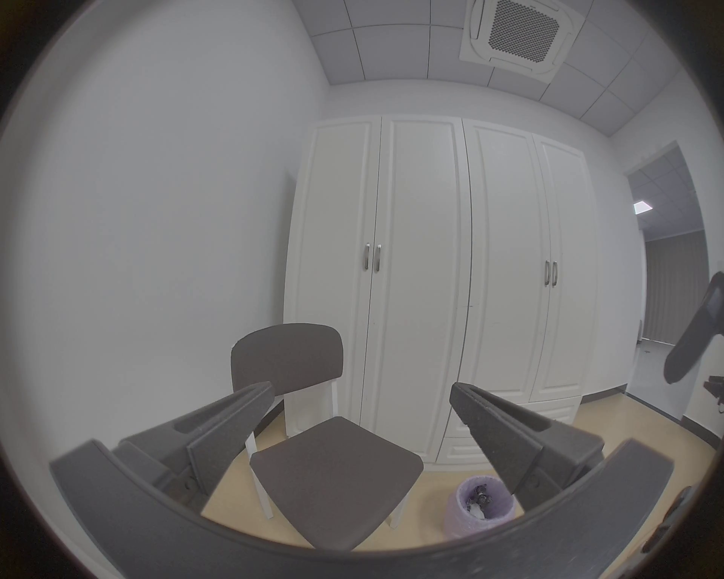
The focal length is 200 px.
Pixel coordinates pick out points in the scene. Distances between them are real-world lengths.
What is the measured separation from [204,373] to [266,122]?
4.248ft

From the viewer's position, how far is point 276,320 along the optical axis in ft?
3.696

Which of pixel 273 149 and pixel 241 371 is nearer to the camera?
pixel 241 371

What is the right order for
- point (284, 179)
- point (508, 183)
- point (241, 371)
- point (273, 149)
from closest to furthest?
point (241, 371) < point (508, 183) < point (273, 149) < point (284, 179)

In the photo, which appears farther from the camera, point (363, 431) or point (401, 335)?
point (401, 335)

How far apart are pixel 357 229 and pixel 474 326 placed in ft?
2.051

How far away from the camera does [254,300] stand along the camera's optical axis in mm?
938

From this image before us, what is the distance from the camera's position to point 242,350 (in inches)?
17.07

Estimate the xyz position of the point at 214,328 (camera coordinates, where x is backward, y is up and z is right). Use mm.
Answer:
(-699, -159, -619)

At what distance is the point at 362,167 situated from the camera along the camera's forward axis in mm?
795

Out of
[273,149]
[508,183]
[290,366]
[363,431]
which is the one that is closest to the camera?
[290,366]

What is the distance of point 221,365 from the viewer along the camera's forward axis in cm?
72.4

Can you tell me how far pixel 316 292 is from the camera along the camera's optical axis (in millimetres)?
839

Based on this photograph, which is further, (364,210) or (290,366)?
(364,210)

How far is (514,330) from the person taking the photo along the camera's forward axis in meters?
0.686

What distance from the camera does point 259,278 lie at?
969 mm

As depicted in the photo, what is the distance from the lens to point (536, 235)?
65.8 cm

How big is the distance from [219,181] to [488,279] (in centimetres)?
118.3

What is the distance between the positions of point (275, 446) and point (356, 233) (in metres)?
0.820

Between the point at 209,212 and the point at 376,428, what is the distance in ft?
3.872

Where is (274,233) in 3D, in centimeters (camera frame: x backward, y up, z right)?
(-105.7, 33.0, -50.4)

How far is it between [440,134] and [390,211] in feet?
1.557

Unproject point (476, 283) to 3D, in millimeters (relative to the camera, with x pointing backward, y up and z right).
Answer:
(-717, 29, 460)
